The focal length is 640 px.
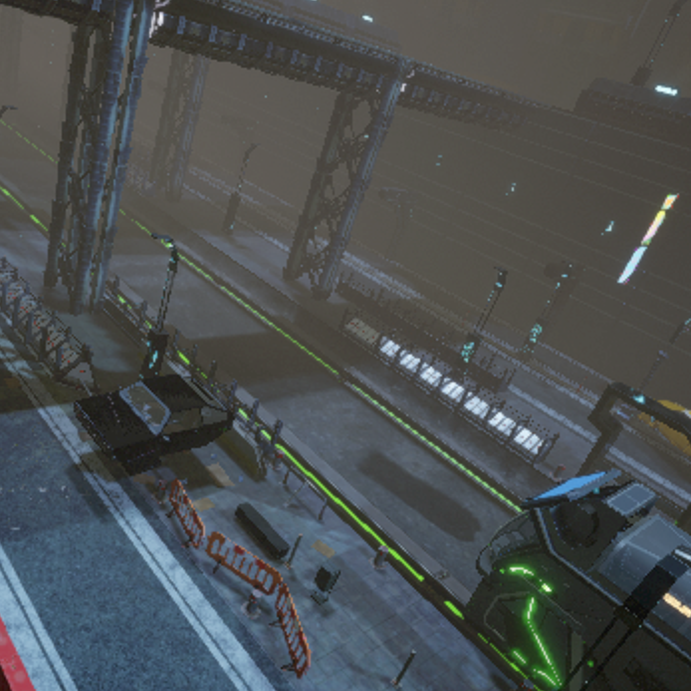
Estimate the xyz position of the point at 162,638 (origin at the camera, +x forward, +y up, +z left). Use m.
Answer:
(12.70, -6.16, 3.88)

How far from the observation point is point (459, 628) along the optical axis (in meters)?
17.8

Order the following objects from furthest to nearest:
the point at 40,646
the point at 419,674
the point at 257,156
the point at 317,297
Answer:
the point at 257,156
the point at 317,297
the point at 419,674
the point at 40,646

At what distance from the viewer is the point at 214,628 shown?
13437mm

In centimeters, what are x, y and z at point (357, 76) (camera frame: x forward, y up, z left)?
(2828, 1148, -25)

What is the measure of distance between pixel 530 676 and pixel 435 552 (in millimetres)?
5113

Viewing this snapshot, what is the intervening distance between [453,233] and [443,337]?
527 inches

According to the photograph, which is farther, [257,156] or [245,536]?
[257,156]

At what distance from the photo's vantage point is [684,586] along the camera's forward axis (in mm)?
15560

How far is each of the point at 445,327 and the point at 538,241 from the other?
8.38 meters

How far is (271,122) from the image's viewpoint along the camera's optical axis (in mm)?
53546

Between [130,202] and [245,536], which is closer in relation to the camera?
[245,536]

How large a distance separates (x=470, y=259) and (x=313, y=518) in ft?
93.2

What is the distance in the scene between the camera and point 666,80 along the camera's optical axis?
5175 cm

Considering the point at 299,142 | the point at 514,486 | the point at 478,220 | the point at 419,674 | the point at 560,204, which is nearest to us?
the point at 419,674

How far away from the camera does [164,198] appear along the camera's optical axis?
140 feet

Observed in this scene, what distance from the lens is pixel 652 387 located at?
3716 centimetres

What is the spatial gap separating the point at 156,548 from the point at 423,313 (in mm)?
25817

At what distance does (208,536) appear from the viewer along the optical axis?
1485 centimetres

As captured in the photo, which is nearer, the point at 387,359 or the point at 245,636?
the point at 245,636

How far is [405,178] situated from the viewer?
150 feet

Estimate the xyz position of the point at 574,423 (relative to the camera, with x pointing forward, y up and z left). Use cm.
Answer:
(3083, -359, -999)

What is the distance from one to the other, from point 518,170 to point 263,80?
24.8 meters
